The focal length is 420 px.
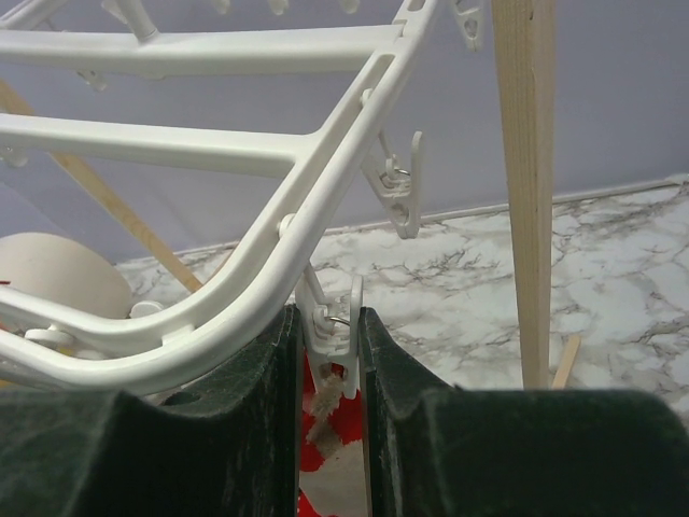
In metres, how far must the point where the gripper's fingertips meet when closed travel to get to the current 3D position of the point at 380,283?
0.524

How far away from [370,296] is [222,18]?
0.427 metres

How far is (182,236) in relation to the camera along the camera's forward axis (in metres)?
0.885

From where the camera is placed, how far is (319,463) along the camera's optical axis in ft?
0.538

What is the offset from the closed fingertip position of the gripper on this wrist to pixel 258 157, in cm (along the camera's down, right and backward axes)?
(-5.7, -2.6, -0.3)

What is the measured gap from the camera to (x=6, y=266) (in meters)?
0.621

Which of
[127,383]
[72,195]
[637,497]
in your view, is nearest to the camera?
[637,497]

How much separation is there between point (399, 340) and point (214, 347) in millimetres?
513

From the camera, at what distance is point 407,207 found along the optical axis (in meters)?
0.190

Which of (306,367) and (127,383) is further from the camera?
(306,367)

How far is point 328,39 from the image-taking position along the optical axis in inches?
7.79

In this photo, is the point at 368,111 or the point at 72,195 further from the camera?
the point at 72,195

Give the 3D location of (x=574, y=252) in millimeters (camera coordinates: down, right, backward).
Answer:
(-13, 316, -584)

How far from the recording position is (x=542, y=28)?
12.6 centimetres

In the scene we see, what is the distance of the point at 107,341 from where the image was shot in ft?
0.357

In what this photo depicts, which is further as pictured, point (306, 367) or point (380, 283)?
point (380, 283)

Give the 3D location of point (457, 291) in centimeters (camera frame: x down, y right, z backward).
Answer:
(4.3, 15.8, -61.2)

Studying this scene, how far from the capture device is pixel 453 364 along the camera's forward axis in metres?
0.545

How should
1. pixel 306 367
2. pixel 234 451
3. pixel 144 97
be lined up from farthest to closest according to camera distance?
1. pixel 144 97
2. pixel 306 367
3. pixel 234 451

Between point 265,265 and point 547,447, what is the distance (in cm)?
9.0

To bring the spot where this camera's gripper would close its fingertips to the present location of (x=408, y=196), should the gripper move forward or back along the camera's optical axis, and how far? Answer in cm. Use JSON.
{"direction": "forward", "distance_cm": 3.6}

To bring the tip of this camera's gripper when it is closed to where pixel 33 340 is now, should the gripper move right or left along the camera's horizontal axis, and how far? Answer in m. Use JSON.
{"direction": "left", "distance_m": 0.079}

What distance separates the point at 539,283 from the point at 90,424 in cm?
21.3

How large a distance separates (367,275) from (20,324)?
1.899ft

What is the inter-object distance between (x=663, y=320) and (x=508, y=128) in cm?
47.6

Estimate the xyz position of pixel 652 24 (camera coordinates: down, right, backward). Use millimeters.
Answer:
(-263, 338, -462)

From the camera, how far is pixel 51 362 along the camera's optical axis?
10.3 cm
